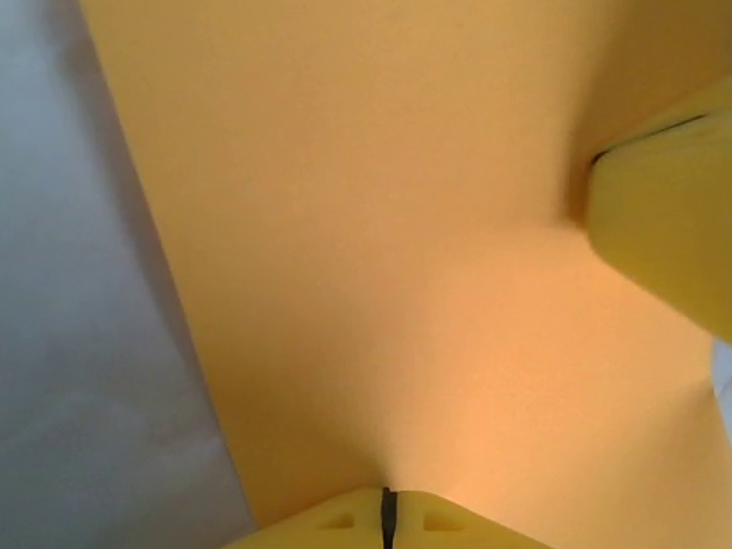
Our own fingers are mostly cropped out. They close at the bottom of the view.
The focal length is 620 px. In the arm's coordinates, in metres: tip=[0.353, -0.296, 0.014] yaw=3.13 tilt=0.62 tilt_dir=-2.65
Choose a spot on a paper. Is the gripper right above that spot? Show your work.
Paper: pixel (377, 387)
Spot straight below the gripper: (382, 519)
Offset right in the image ≈ -0.001 m
Offset up in the image ≈ 0.022 m
Image right, in the arm's axes = (cos(yaw), sin(yaw)) = (cos(3.13), sin(3.13)) = (-1.000, 0.012)
Image up, in the arm's axes = (-sin(yaw), cos(yaw)) = (-0.012, -1.000)
Move = offset right × image right + offset up × image up = -0.001 × (-1.000, 0.012) + 0.022 × (-0.012, -1.000) = (0.001, -0.022) m
Target = tip + move = (0.353, -0.296) + (0.001, -0.022) = (0.354, -0.318) m
Length of the move = √(0.001² + (-0.022)²) = 0.022 m
Lined up (within 0.02 m)? 0.022 ≥ 0.02, so no
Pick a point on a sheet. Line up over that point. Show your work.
Sheet: pixel (425, 229)
Spot straight below the gripper: (382, 519)
Offset right in the image ≈ 0.004 m
Offset up in the image ≈ 0.044 m
Image right, in the arm's axes = (cos(yaw), sin(yaw)) = (cos(3.13), sin(3.13)) = (-1.000, 0.012)
Image up, in the arm's axes = (-sin(yaw), cos(yaw)) = (-0.012, -1.000)
Move = offset right × image right + offset up × image up = 0.004 × (-1.000, 0.012) + 0.044 × (-0.012, -1.000) = (-0.005, -0.044) m
Target = tip + move = (0.353, -0.296) + (-0.005, -0.044) = (0.348, -0.340) m
Length of the move = √((-0.005)² + (-0.044)²) = 0.044 m
Lined up before the move (within 0.02 m)? 0.044 ≥ 0.02, so no
